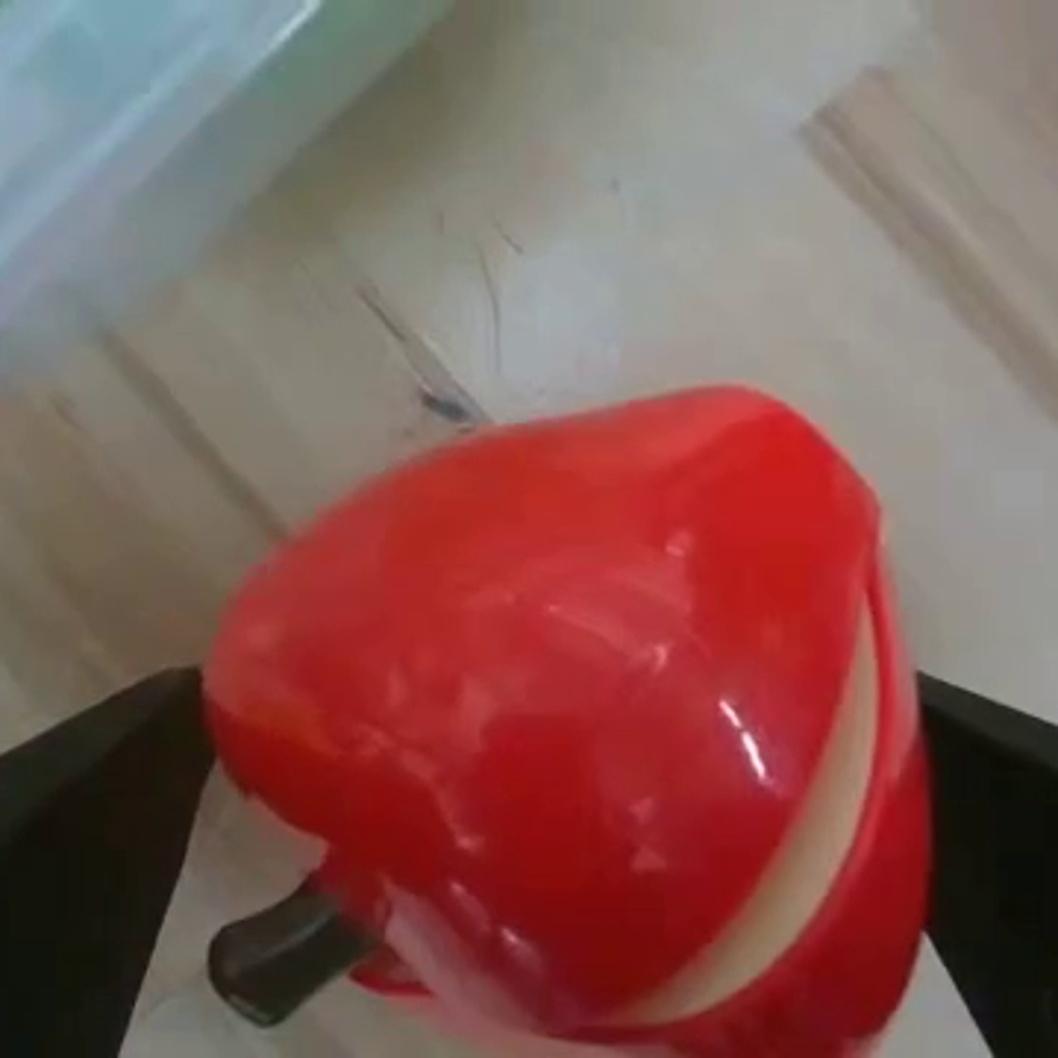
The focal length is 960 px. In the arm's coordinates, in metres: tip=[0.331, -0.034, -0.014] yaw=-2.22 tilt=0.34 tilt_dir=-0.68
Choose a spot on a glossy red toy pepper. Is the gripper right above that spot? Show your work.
Glossy red toy pepper: pixel (586, 715)
Going straight down, the gripper lands at: (529, 698)
Offset right in the picture ≈ -0.001 m
Offset up in the picture ≈ 0.006 m
Picture right, in the arm's axes = (cos(yaw), sin(yaw)) = (cos(-2.22), sin(-2.22)) = (-0.605, -0.797)
Picture up, in the arm's axes = (-sin(yaw), cos(yaw)) = (0.797, -0.605)
Move = offset right * picture right + offset up * picture up = -0.001 * (-0.605, -0.797) + 0.006 * (0.797, -0.605) = (0.005, -0.003) m
New position = tip + move = (0.331, -0.034) + (0.005, -0.003) = (0.336, -0.037) m
Distance to move = sqrt(0.005^2 + (-0.003)^2) = 0.006 m
Lined up (within 0.02 m)? 0.006 < 0.02, so yes
